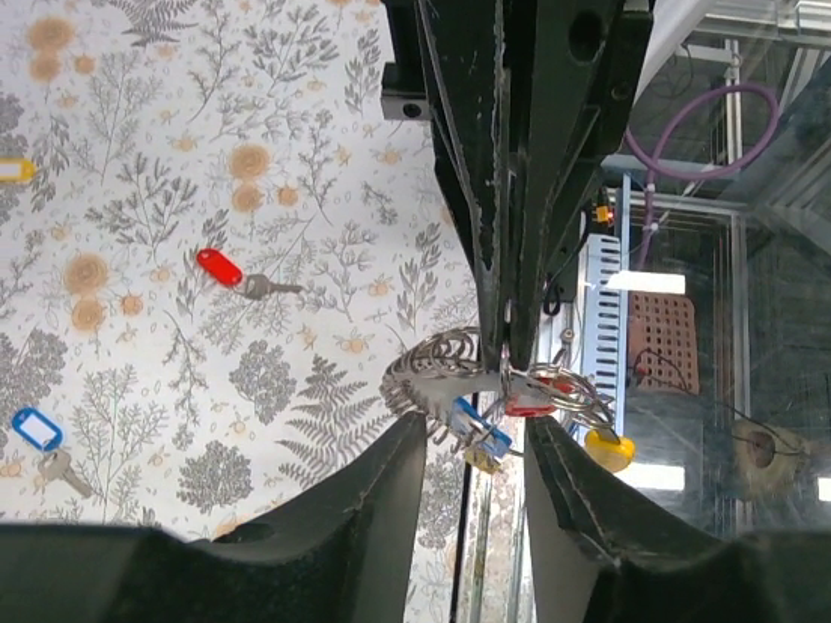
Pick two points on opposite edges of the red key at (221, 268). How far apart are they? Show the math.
Actual size ≈ 5.0 cm
Edge pixels: (200, 250), (239, 284)
Size in pixels = √((239 − 200)² + (284 − 250)²) = 52 px
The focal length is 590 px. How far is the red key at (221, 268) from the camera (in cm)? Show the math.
Distance = focal length × actual size ÷ size in pixels = 590 × 5.0 ÷ 52 = 56.7 cm
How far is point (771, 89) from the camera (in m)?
0.627
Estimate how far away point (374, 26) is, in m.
0.622
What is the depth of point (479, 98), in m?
0.133
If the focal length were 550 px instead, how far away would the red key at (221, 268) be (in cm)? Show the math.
Distance = focal length × actual size ÷ size in pixels = 550 × 5.0 ÷ 52 = 52.9 cm
